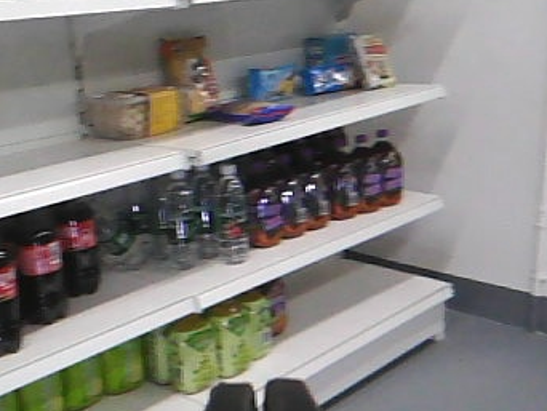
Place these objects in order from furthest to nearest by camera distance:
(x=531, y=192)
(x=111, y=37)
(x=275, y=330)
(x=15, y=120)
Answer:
1. (x=531, y=192)
2. (x=275, y=330)
3. (x=111, y=37)
4. (x=15, y=120)

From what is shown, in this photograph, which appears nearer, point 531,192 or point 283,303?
point 283,303

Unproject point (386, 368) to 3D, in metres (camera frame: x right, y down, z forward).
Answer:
(0.295, 0.429, 2.063)

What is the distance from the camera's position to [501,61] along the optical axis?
214.6 cm

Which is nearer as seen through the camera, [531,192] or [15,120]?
[15,120]

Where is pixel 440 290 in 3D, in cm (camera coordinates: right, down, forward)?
(45.3, 23.2, 215.4)

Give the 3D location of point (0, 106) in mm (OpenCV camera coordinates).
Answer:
(-535, -194, 1552)

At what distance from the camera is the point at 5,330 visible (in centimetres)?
134.0

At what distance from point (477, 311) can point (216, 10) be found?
3.838 feet

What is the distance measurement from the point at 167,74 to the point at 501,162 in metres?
0.973

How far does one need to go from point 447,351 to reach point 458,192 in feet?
1.559

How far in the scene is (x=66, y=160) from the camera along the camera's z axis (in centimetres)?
149.5

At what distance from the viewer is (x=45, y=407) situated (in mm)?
1545

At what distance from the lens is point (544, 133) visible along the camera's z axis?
2106 millimetres

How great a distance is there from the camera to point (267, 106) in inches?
69.45

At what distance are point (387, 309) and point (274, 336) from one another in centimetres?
32.6

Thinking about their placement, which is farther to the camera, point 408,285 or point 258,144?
point 408,285

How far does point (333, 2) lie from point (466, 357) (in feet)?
3.395

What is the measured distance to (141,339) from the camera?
1.706 m

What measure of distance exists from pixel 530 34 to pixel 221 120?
2.827 ft

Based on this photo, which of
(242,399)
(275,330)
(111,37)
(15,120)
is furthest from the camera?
(275,330)

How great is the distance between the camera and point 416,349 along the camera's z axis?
7.090 feet

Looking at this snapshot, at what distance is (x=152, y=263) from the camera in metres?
1.762
